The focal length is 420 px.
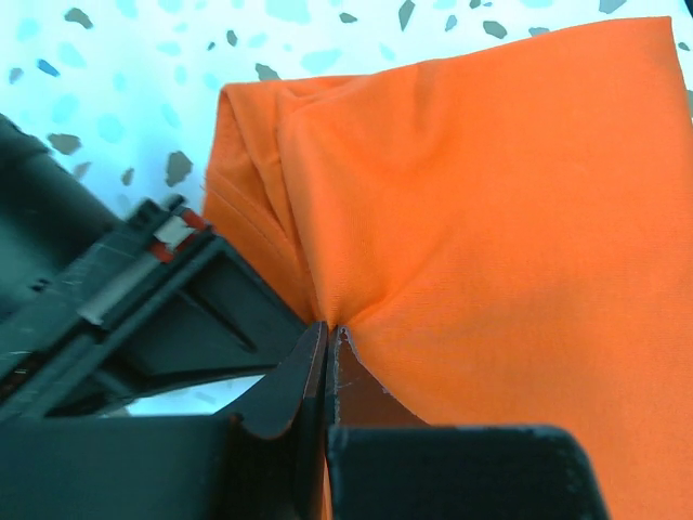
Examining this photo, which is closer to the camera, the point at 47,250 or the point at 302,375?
the point at 302,375

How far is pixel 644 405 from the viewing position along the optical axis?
0.17 metres

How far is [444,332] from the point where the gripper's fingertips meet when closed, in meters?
0.06

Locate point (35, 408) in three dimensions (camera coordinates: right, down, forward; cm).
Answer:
(-9.4, 4.3, 12.3)

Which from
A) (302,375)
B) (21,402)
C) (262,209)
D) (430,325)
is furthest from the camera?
(262,209)

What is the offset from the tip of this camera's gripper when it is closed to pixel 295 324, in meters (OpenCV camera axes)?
(-0.016, 0.001, 0.029)

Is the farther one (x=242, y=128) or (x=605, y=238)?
(x=242, y=128)

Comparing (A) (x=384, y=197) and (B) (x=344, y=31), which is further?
(B) (x=344, y=31)

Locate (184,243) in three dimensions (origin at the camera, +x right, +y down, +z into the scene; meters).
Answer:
(-0.058, -0.007, 0.144)

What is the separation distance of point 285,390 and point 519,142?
6.11 inches

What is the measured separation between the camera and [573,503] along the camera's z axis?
0.099ft

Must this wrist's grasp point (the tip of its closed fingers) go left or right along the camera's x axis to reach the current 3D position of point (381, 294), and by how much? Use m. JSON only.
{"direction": "right", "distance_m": 0.020}

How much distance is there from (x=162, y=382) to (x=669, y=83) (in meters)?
0.24

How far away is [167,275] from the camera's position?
0.14 m

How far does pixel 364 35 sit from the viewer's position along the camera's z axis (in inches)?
8.86

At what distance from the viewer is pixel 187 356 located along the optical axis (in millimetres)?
159

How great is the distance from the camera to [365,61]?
22.4 centimetres

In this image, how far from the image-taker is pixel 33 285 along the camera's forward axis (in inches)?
4.91

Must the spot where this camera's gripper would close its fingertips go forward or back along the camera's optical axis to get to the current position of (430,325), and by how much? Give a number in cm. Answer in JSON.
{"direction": "forward", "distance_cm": 2.8}

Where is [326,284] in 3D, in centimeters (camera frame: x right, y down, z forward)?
(-1.1, 0.8, 16.5)

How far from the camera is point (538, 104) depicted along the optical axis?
18.7 centimetres

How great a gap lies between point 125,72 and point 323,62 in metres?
0.11

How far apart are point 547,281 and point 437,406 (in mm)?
71

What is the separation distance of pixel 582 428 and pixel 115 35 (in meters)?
0.31

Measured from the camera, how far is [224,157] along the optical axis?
21.3 cm

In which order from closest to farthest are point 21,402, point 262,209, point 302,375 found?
point 302,375 → point 21,402 → point 262,209

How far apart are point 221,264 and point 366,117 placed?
0.09 meters
